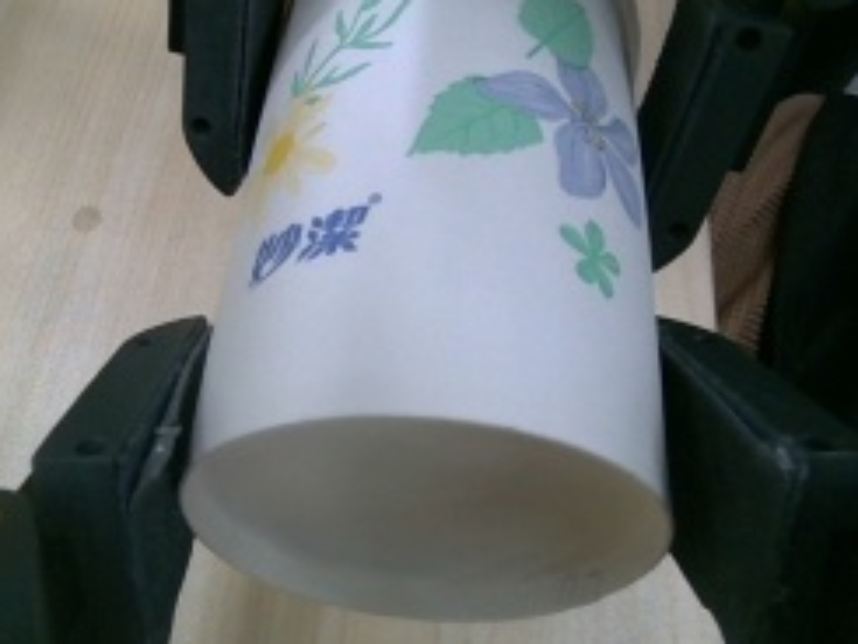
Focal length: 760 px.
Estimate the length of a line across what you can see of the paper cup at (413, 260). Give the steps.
Actual size ≈ 4.2 cm
Opposite edges: (232, 260), (646, 260)
Size in pixels = 646 - 232 = 414 px
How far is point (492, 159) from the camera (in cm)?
7.2
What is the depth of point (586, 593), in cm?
8.2
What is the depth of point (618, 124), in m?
0.084
